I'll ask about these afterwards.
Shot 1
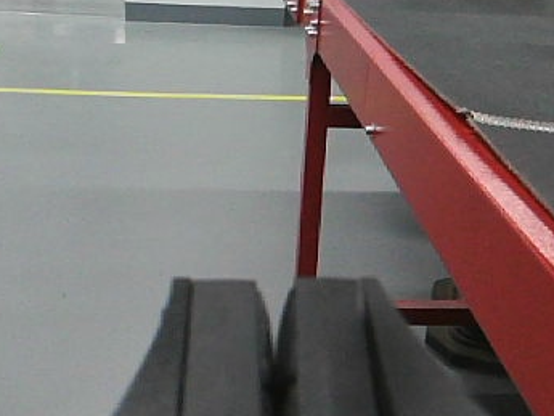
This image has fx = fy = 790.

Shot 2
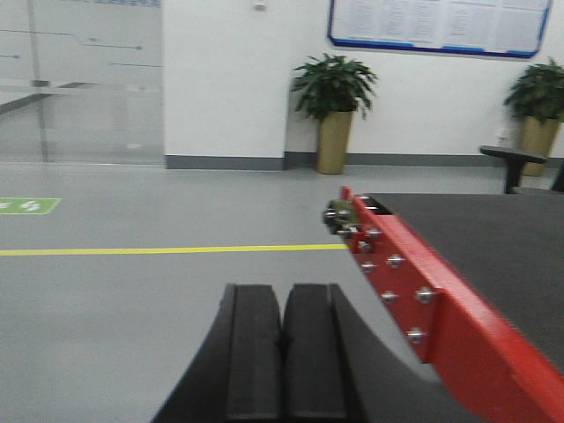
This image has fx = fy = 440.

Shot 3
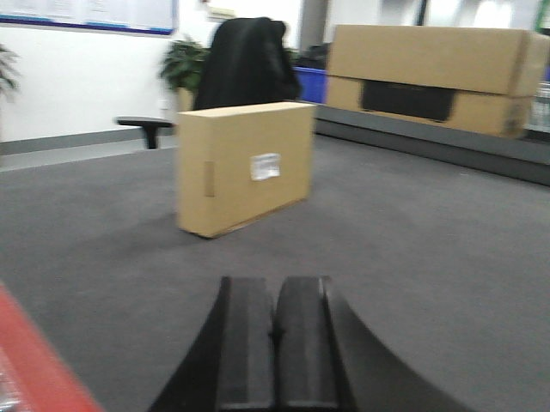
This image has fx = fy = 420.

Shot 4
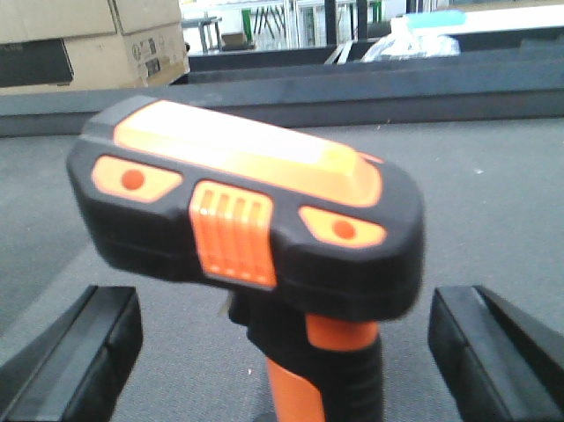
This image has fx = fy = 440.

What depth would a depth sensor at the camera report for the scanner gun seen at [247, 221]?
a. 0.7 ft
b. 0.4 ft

b

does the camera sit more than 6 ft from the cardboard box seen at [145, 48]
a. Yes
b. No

b

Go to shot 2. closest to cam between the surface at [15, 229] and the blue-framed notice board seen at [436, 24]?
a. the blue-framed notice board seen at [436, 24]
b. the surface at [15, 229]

b

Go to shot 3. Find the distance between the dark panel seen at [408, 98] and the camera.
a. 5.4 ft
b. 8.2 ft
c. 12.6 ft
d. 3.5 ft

d

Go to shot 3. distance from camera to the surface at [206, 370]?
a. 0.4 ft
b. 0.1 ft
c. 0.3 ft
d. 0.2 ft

c

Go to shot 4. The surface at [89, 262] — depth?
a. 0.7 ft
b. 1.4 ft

b

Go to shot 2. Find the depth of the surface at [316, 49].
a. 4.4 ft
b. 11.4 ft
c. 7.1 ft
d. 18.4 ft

b

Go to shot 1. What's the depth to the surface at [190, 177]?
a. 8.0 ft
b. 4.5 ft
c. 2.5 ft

a

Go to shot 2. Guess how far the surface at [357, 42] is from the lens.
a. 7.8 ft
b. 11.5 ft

b

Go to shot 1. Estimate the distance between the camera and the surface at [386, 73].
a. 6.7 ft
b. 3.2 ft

b

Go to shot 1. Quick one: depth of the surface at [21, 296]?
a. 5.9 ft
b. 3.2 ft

a

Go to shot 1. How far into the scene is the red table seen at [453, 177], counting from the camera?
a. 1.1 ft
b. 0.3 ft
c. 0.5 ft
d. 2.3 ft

d

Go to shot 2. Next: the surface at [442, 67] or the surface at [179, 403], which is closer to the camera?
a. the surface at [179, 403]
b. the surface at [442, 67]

a

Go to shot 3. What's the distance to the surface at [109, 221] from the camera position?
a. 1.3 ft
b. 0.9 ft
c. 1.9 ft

c

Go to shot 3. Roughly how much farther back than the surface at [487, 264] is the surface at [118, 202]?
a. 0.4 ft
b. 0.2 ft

a

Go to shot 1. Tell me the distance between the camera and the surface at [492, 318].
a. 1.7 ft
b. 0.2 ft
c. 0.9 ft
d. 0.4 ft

a

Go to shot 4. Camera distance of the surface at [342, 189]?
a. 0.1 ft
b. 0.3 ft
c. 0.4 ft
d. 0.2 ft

c

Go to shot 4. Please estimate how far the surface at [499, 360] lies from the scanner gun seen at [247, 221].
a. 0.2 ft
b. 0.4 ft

a

